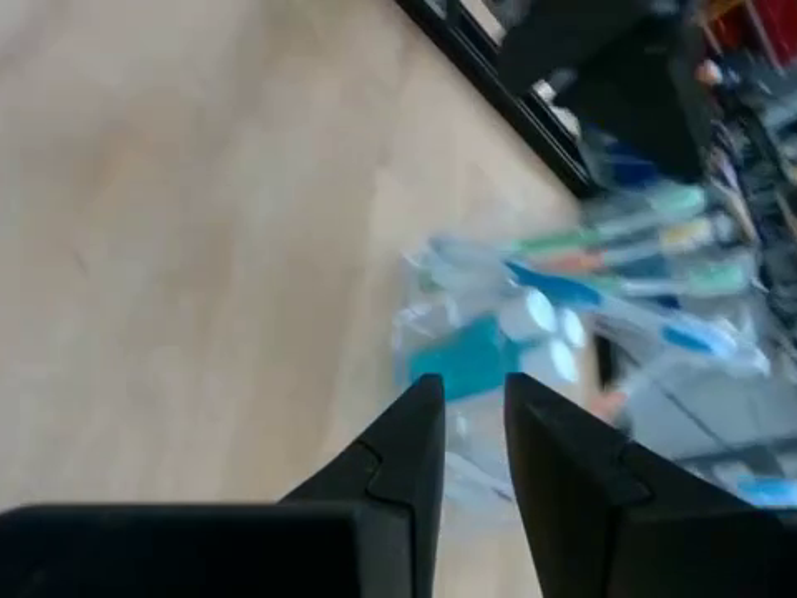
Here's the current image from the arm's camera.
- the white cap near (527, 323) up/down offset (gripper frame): 0.050 m down
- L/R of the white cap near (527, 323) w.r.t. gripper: right
